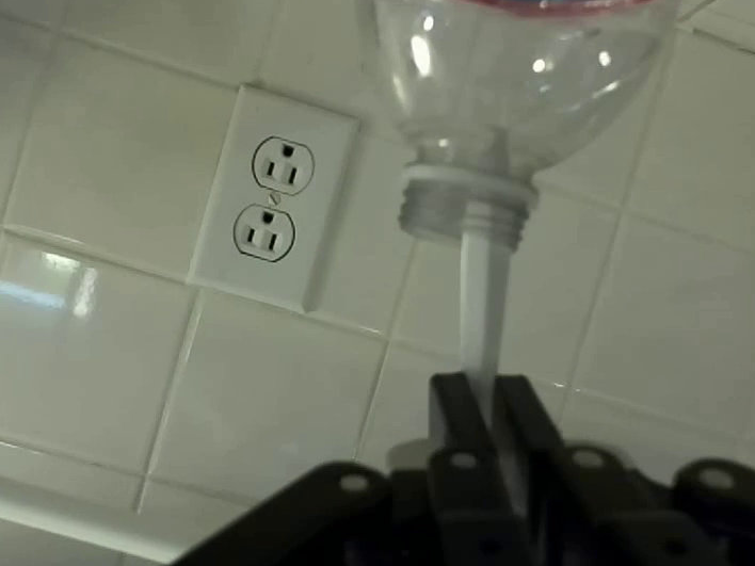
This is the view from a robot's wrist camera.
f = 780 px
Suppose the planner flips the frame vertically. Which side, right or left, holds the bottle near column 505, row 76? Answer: Right.
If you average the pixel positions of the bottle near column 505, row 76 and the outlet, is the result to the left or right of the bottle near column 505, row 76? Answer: Left.
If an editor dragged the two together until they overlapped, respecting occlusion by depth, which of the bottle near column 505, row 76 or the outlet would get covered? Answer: The outlet.
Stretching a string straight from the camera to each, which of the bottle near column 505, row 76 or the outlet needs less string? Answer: The bottle.
